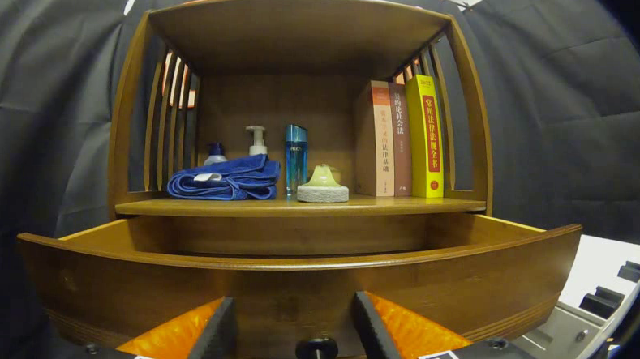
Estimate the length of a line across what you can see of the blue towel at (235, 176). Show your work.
True size ≈ 20.3 cm
Edges: (170, 178), (278, 176)
Size in the image = √((278 - 170)² + (178 - 176)²) = 108 px
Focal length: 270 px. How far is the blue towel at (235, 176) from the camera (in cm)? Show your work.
Depth = focal length · true size / size in the image = 270 · 20.3 / 108 = 50.8 cm
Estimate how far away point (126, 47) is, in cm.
93.1
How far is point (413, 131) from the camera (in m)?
0.515
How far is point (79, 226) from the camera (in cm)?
81.7
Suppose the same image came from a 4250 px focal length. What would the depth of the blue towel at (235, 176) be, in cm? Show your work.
Depth = focal length · true size / size in the image = 4250 · 20.3 / 108 = 798.8 cm
